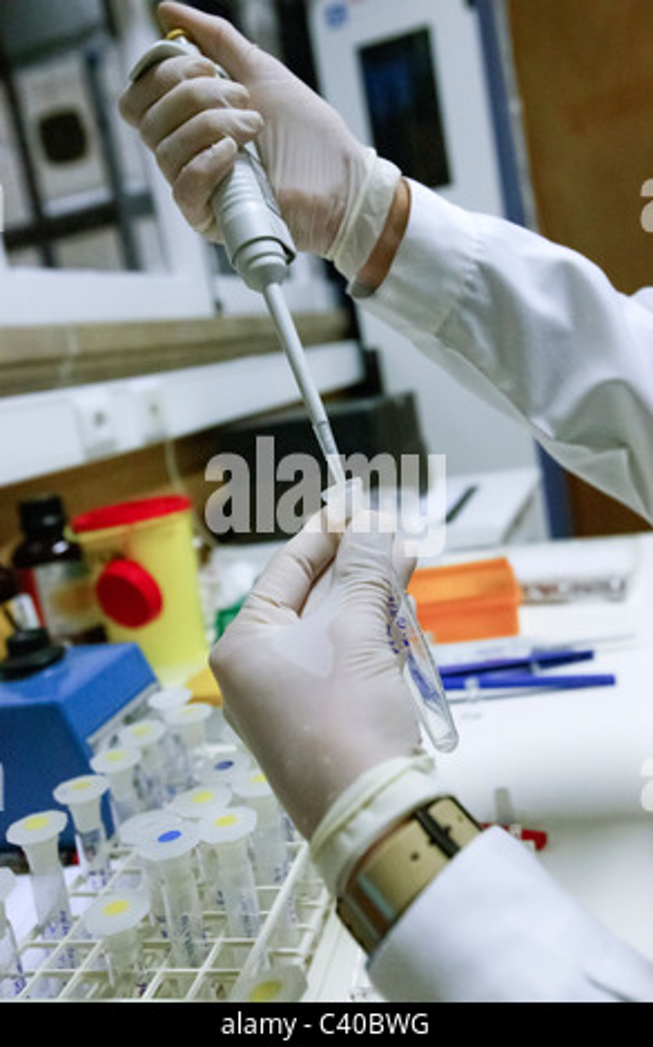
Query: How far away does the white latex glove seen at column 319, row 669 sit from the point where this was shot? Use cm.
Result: 53.3
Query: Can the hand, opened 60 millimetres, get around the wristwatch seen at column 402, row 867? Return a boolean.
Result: true
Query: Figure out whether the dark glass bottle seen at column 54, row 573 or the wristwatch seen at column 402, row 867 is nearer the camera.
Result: wristwatch
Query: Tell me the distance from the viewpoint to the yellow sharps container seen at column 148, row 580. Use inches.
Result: 34.4
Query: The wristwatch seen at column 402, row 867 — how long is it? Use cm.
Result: 6.2
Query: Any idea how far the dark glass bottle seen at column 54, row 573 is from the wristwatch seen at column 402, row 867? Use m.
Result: 0.455
